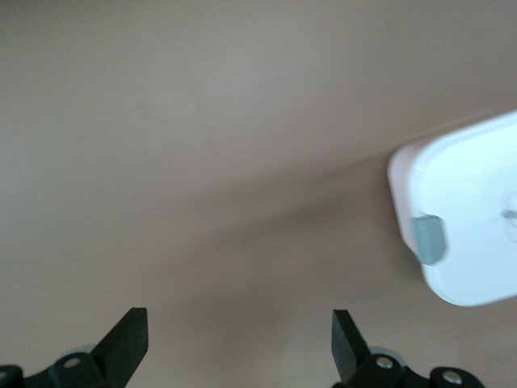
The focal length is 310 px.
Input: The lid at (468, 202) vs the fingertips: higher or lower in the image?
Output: Higher.
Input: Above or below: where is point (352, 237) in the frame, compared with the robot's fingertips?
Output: Above.
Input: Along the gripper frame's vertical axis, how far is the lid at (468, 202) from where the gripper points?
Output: 3.5 centimeters up.
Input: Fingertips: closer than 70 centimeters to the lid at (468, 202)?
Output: Yes.
